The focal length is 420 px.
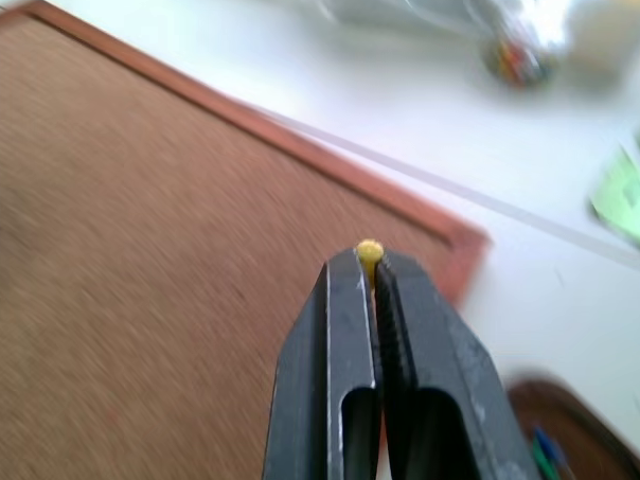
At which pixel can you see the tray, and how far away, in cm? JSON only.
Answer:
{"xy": [565, 433], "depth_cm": 18.7}

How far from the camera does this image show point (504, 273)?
236 mm

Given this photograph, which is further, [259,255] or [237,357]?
[259,255]

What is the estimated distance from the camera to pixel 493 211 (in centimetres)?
26.2

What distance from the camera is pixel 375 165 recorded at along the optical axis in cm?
27.8

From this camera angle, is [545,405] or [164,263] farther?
[164,263]

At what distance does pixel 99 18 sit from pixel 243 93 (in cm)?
16.2

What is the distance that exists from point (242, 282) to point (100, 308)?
0.07 meters

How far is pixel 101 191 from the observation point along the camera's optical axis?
0.804 feet

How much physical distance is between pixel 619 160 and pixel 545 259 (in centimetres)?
11.9

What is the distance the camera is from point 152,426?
0.579 feet

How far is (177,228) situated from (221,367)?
0.09 metres

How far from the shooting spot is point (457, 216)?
0.26 metres

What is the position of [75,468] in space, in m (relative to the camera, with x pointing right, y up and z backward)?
(-0.098, -0.092, -0.166)

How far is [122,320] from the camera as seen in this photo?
20.2cm

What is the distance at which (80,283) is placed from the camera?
0.21m

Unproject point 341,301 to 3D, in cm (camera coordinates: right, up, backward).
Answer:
(0.4, -1.1, -7.2)

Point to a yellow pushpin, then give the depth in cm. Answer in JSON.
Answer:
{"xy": [369, 251], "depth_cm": 9.3}
